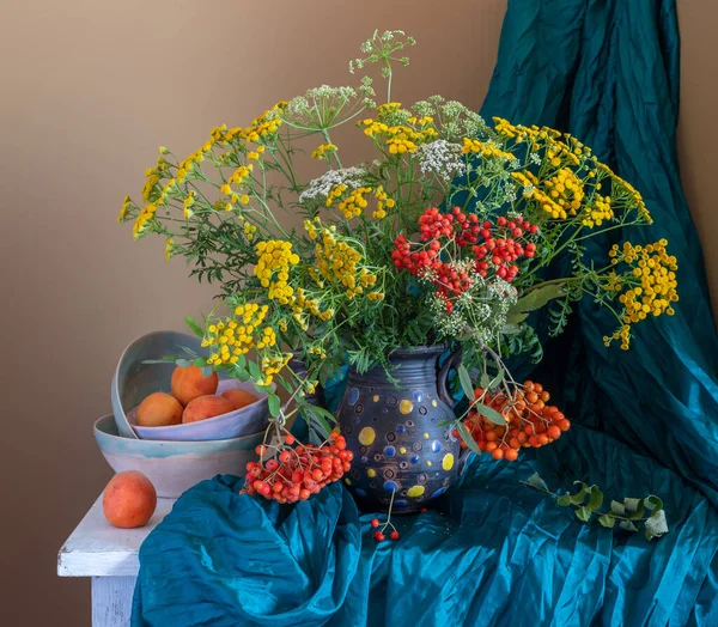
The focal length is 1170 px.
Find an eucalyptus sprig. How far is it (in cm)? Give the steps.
Pixel: (615, 510)
Edge pixels: (521, 482), (667, 524)
Apparent size = sqrt((667 - 521)^2 + (524 - 482)^2) = 152 px
Actual size: about 14.1 cm
Depth = focal length * actual size / apparent size = 1170 * 14.1 / 152 = 108.5 cm
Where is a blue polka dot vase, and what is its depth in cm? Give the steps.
Pixel: (400, 432)
Edge pixels: (393, 511), (408, 348)
Apparent size = sqrt((408 - 393)^2 + (511 - 348)^2) = 164 px
Actual size: about 15.5 cm
Depth = focal length * actual size / apparent size = 1170 * 15.5 / 164 = 110.6 cm
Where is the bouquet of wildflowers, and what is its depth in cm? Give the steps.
Pixel: (397, 242)
Edge pixels: (120, 218), (675, 266)
Apparent size = sqrt((675 - 120)^2 + (266 - 218)^2) = 557 px
Actual size: about 51.6 cm
Depth = focal length * actual size / apparent size = 1170 * 51.6 / 557 = 108.4 cm
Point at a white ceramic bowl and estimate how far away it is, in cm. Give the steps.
Pixel: (175, 457)
Edge pixels: (99, 449), (255, 458)
Apparent size = sqrt((255 - 99)^2 + (458 - 449)^2) = 156 px
Actual size: about 15.7 cm
Depth = focal length * actual size / apparent size = 1170 * 15.7 / 156 = 117.8 cm
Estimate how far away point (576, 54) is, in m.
1.320
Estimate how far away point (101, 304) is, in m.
1.479
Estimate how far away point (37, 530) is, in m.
1.502
